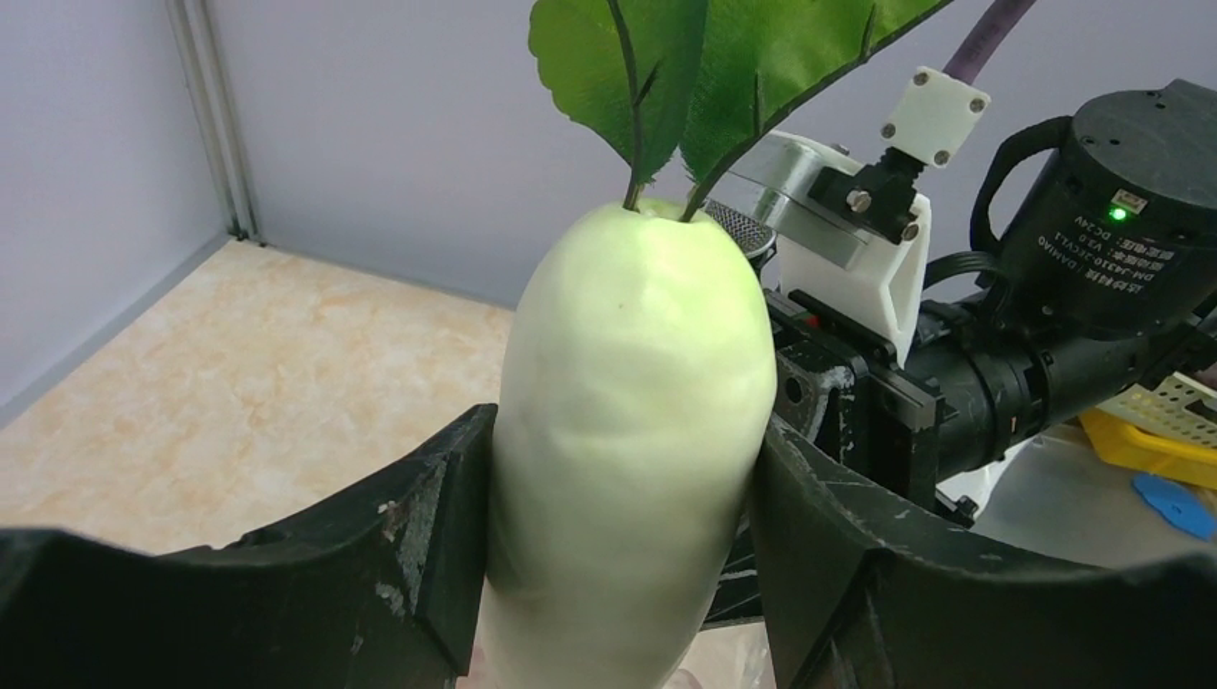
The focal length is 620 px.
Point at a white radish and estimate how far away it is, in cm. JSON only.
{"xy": [640, 373], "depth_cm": 10.4}
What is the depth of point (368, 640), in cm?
7.3
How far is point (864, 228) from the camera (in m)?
0.166
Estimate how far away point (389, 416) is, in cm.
60.5
